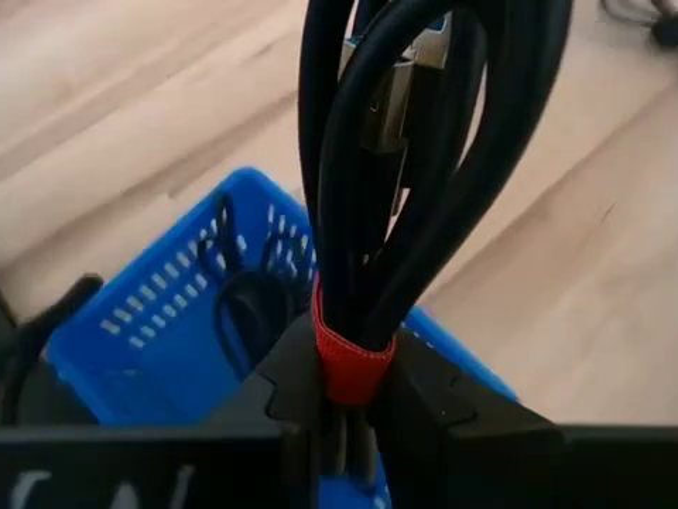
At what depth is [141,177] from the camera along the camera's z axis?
0.259m

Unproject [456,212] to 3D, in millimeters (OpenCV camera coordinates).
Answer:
(17, -6, 67)

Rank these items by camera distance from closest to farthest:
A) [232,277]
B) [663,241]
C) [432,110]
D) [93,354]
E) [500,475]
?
[500,475] → [432,110] → [93,354] → [232,277] → [663,241]

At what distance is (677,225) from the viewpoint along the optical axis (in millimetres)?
274

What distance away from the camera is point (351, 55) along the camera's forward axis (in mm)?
70

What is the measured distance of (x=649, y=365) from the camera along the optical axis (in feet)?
0.807

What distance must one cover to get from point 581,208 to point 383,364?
9.22 inches

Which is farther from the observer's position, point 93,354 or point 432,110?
point 93,354

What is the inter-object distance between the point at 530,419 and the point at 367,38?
0.189 feet

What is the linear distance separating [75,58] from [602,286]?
0.346 m

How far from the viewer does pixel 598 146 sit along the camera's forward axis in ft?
0.944

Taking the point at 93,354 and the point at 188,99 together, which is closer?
the point at 93,354

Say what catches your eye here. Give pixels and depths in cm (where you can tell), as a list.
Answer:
- basket (174,306): 22.3 cm
- red tie (346,359)

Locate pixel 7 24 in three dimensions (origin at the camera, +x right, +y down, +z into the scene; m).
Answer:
(-0.222, -0.154, 0.288)

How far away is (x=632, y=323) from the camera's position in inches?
9.95

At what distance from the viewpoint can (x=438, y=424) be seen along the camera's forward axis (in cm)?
6.3

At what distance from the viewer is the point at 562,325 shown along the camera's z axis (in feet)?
0.817

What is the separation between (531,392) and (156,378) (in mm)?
189
